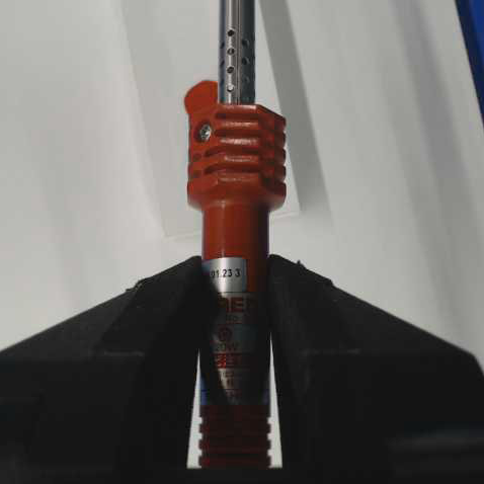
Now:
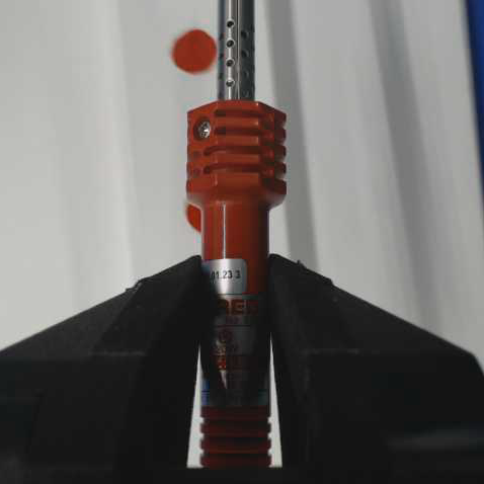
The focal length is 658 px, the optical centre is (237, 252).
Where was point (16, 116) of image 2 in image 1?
[26, 44]
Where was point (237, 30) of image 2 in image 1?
moved
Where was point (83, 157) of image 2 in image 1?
[89, 74]
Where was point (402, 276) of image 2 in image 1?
[399, 156]
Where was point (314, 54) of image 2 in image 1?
out of view
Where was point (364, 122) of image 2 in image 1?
[347, 14]
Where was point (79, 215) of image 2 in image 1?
[89, 127]
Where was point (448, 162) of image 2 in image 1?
[432, 43]
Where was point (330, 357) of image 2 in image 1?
on the gripper
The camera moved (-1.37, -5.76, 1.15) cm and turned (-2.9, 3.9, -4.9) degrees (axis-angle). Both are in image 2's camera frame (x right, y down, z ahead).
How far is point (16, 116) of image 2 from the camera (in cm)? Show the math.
Match in image 1: (26, 44)
Lens distortion: small
With the camera's turn undone = (26, 44) rotated by (2.9, -3.9, 4.9) degrees = (-8, -19)
Parallax in y = -19 − 116 = -135 px
Pixels from centre = -19 − 252 = -271 px
Depth = (focal length × move down − pixels from centre × move ahead) / parallax = (658 × (-5.76) − (-271) × 1.15) / (-135) = (-3790.08 − (-311.65)) / (-135) = -3478.43 / (-135) = 25.8 cm
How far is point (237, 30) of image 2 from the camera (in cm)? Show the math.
Match in image 1: it moved, so can't triangulate
Depth ≈ 15.8 cm
